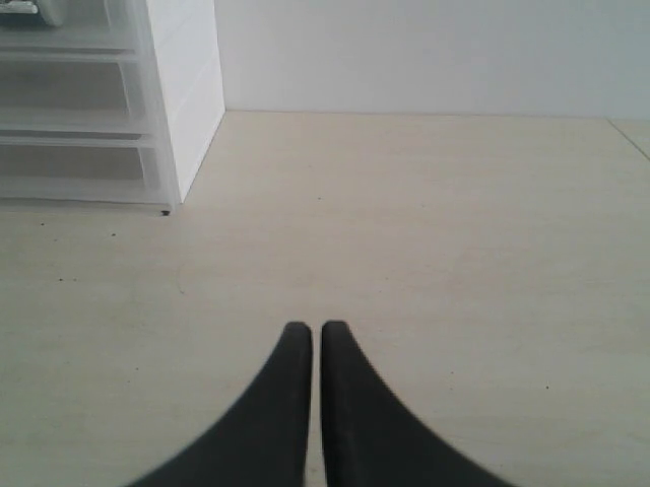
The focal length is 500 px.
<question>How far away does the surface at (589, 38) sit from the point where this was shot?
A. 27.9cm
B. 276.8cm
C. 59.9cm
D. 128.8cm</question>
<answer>C</answer>
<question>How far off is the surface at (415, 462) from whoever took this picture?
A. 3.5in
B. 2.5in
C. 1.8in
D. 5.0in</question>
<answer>B</answer>
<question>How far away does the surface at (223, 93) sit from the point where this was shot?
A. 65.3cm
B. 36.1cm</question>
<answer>A</answer>
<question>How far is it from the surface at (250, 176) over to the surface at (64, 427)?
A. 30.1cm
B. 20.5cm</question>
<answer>A</answer>
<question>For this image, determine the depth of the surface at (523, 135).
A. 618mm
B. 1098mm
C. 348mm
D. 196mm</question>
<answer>A</answer>
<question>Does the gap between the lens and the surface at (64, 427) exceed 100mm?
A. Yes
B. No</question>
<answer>A</answer>
